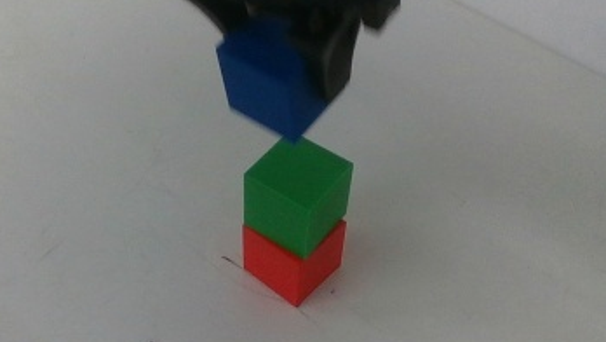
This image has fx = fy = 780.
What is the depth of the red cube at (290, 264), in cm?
54.8
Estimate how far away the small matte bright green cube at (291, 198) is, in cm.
50.5
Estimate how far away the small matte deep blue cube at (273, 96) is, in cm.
40.2
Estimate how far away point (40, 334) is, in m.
0.525
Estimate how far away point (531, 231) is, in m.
0.591
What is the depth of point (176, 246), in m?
0.575
